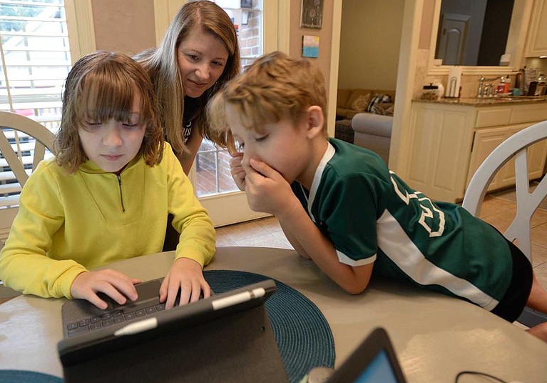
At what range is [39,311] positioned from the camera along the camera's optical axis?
2.27 feet

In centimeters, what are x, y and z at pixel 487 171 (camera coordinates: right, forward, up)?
(60, 109, 6)

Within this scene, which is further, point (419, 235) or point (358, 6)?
point (358, 6)

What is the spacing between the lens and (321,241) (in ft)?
2.51

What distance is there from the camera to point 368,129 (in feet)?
14.6

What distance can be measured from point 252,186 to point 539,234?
9.38ft

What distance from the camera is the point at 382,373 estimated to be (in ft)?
1.13

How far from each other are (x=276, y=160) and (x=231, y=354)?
1.29 ft

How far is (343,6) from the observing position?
21.3 ft

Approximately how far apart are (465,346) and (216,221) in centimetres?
233

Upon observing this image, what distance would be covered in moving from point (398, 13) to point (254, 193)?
20.2ft

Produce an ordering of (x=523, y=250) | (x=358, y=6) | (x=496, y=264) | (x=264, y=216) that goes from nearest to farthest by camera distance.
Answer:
(x=496, y=264) → (x=523, y=250) → (x=264, y=216) → (x=358, y=6)

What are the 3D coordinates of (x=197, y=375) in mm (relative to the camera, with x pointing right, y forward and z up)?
(-85, 433, -205)

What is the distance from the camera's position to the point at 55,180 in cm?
88

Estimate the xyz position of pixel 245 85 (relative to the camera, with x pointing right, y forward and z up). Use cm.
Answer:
(-5, 74, 20)

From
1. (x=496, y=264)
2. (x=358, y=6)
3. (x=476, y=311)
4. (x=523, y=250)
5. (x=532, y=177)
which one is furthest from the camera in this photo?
(x=358, y=6)

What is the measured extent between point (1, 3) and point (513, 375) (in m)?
2.27

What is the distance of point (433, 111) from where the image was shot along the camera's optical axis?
3394 millimetres

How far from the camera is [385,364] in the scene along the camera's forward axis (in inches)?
13.7

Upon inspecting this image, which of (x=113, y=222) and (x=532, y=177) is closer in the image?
(x=113, y=222)

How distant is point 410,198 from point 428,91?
10.1 feet

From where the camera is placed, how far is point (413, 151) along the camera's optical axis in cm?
364

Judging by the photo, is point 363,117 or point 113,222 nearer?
point 113,222
